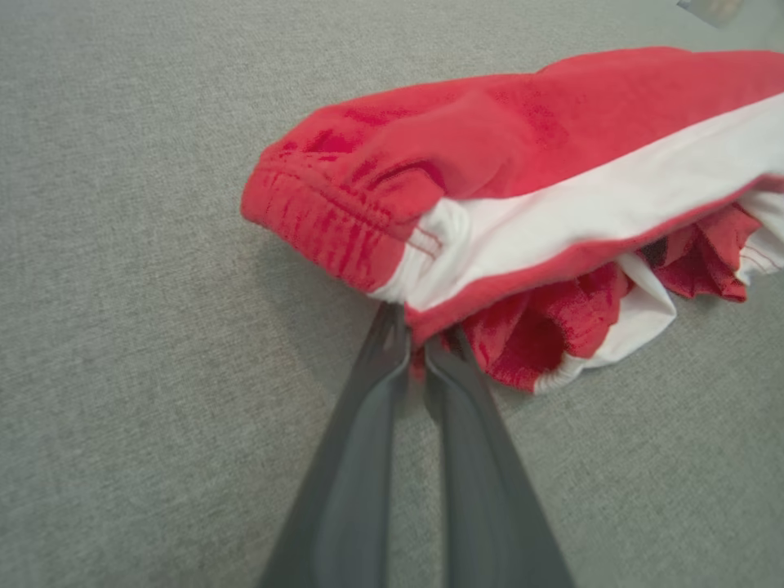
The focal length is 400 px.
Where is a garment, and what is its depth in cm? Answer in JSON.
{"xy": [514, 201], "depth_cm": 10.2}
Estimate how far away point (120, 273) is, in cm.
13.5
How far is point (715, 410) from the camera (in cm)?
16.8
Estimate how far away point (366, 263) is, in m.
0.09
